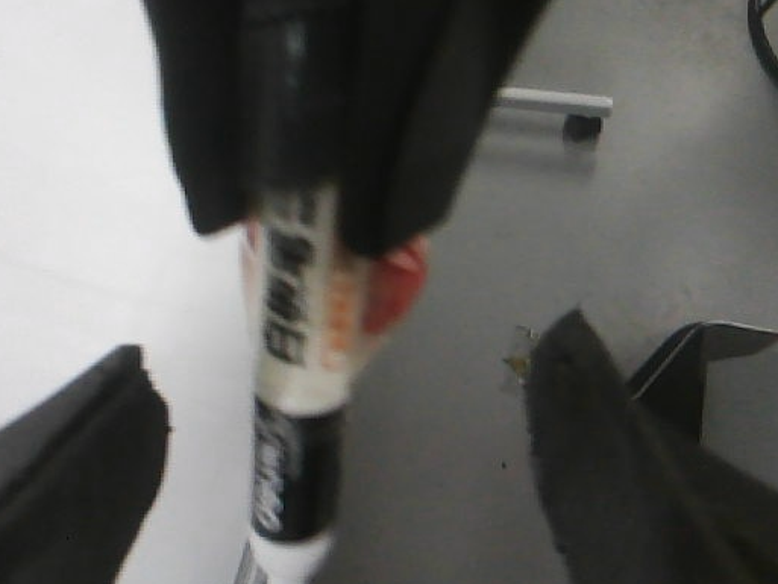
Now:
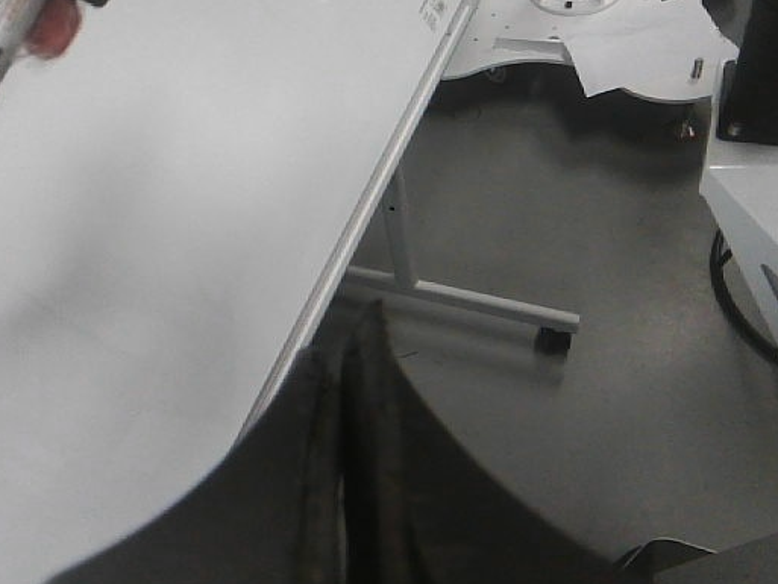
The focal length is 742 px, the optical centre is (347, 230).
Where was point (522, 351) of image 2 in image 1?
[551, 140]
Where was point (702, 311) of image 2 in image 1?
[741, 71]
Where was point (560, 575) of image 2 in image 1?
on the gripper
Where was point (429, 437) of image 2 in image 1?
on the gripper
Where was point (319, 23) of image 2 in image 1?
out of view
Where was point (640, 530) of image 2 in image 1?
[684, 307]
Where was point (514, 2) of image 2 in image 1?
out of view
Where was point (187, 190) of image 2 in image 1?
hidden
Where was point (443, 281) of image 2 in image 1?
hidden
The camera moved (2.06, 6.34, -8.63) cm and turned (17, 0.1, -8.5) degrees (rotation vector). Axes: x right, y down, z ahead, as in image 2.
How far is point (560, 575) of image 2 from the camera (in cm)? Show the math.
Match in image 1: it moves with the camera, so can't triangulate
Depth ≈ 6.4 cm
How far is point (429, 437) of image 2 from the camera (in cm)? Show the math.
Match in image 1: it moves with the camera, so can't triangulate
Depth ≈ 9.2 cm
